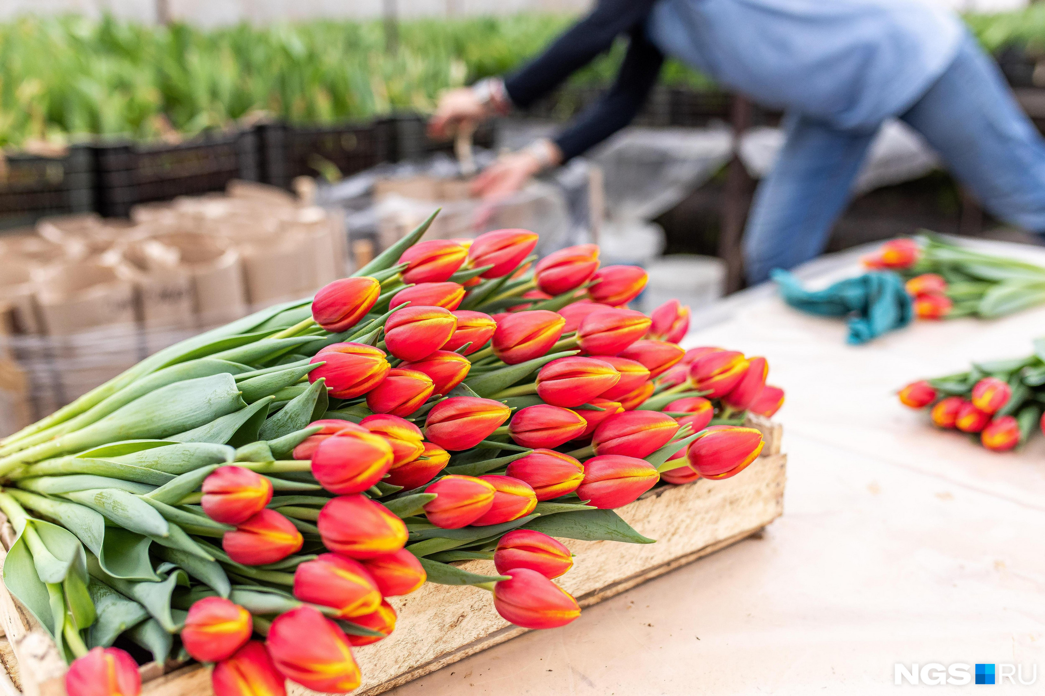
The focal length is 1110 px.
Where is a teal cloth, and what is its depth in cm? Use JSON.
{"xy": [854, 302], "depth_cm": 205.3}
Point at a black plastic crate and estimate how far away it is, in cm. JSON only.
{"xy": [171, 169], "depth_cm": 264.7}
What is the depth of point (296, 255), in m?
2.149
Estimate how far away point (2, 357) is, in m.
1.923
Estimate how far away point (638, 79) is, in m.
3.082
